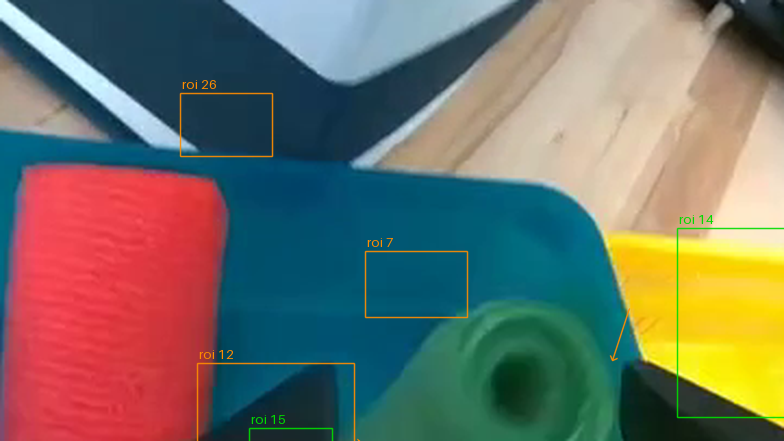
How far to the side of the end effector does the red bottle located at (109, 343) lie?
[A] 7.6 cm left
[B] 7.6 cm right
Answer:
A
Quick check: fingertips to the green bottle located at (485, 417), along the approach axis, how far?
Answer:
0.9 cm
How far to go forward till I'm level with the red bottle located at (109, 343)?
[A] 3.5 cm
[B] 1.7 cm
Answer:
A
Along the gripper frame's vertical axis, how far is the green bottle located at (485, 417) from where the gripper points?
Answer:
1.1 cm down
